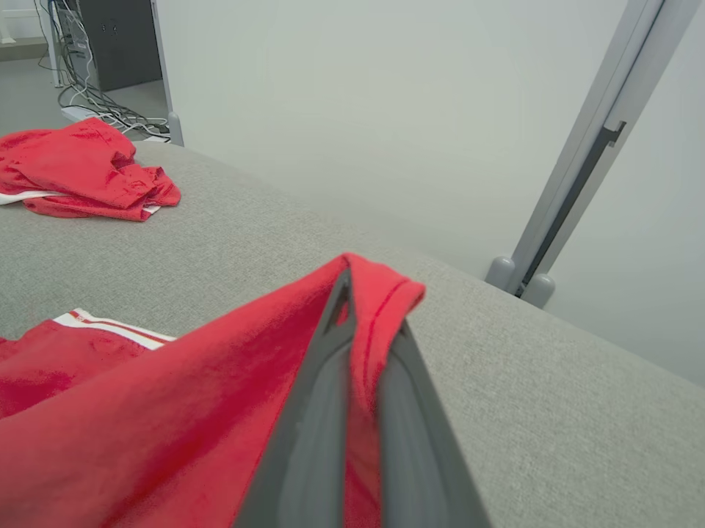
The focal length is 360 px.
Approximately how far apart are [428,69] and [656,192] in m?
0.37

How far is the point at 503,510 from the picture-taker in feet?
0.64

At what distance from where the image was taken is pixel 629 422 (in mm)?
251

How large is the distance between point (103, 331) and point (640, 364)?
44.6 cm

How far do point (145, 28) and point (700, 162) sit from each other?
7.514 ft

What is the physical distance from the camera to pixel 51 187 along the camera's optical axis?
1.207 ft

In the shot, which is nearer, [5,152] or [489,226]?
[5,152]

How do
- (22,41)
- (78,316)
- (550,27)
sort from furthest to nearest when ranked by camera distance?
(22,41) > (550,27) > (78,316)

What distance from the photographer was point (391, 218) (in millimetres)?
722

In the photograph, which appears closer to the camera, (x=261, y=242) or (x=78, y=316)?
(x=78, y=316)

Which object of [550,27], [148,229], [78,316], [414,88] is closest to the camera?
[78,316]

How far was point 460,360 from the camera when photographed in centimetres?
27.6

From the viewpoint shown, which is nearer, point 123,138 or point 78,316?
point 78,316

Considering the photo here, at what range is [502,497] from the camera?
0.20 metres

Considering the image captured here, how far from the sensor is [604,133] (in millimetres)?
460

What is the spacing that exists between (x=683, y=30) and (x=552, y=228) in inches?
11.28

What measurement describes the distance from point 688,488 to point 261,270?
355 mm

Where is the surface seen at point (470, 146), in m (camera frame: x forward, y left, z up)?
(0.566, -0.189, 0.190)

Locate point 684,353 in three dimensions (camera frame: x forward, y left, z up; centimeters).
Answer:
(50.5, -49.9, -13.5)

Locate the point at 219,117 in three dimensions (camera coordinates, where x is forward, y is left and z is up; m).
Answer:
(0.901, 0.335, 0.368)

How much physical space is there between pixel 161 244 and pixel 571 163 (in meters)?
0.53

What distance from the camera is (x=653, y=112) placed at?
411mm

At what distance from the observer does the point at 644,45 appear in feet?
1.29
